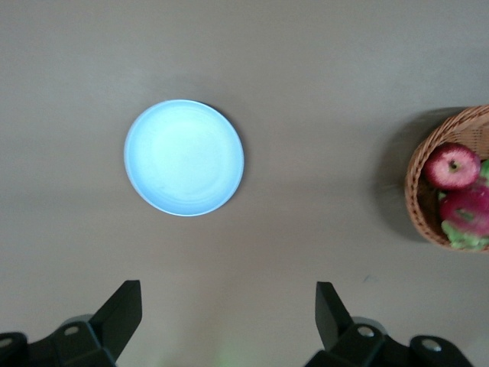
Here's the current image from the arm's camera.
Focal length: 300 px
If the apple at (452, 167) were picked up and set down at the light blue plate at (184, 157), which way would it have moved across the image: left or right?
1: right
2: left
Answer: 2
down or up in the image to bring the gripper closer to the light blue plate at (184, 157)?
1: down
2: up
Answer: 2
